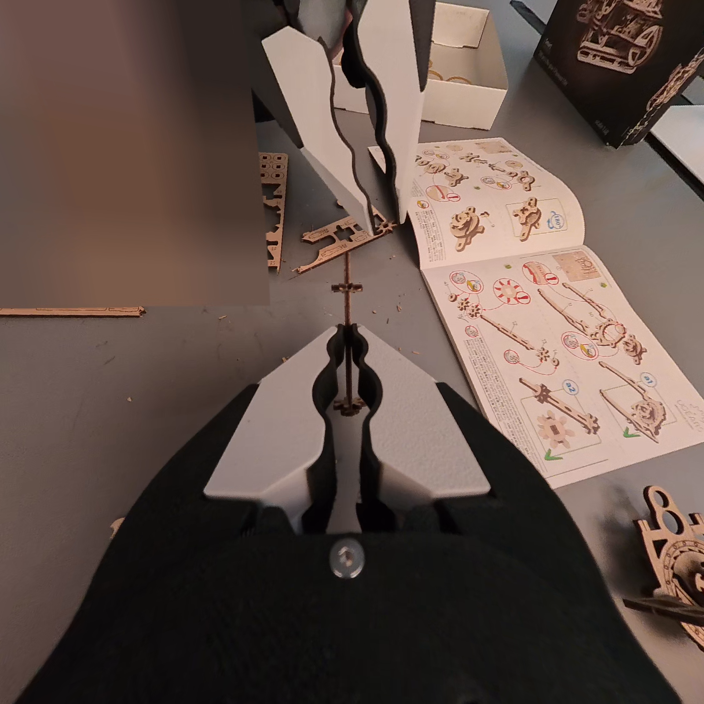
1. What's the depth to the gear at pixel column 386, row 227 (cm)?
23.0 cm
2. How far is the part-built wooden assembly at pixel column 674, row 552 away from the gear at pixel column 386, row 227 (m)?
0.244 m
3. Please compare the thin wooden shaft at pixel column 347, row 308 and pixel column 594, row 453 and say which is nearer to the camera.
the thin wooden shaft at pixel column 347, row 308
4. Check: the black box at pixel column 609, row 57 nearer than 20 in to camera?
yes
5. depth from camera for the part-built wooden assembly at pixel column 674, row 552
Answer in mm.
136 mm
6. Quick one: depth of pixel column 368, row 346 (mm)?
114 mm
